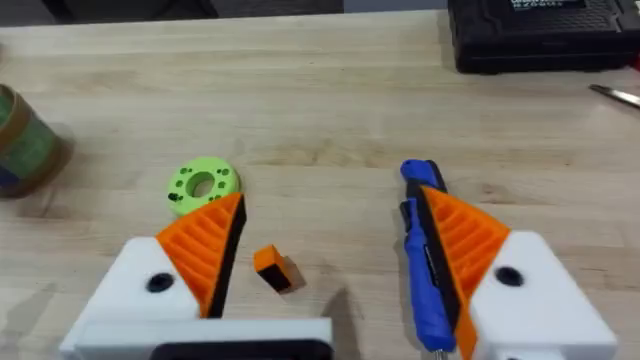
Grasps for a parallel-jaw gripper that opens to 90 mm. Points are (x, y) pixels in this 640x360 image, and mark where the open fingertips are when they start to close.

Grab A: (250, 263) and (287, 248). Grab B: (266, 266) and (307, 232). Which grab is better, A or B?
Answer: A

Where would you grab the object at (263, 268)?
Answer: [[250, 273], [292, 258]]

